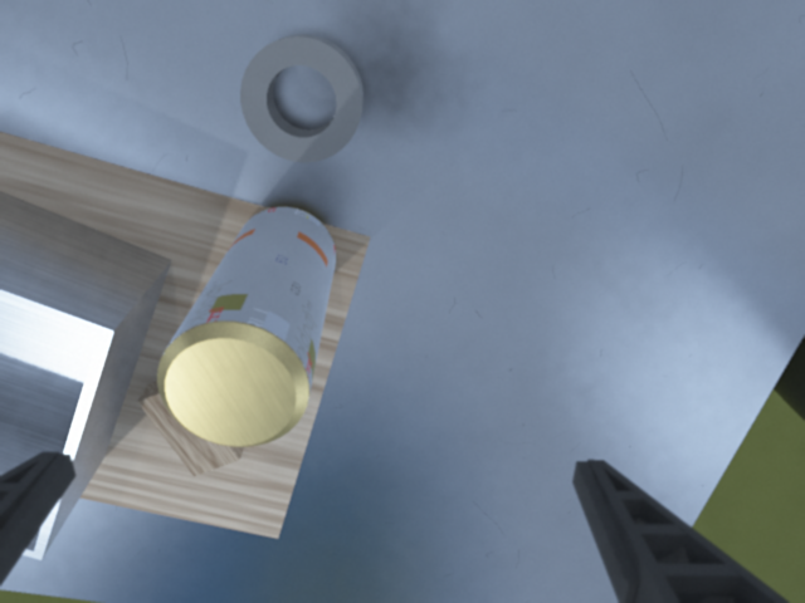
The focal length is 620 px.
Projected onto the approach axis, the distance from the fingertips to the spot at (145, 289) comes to 18.7 cm.
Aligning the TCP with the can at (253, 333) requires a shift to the left.
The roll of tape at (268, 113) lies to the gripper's left.
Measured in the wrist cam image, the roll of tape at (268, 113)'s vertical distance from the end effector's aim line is 3.3 cm up.
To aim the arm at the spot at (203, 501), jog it 11.6 cm left and 22.1 cm down.
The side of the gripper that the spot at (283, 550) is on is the left.
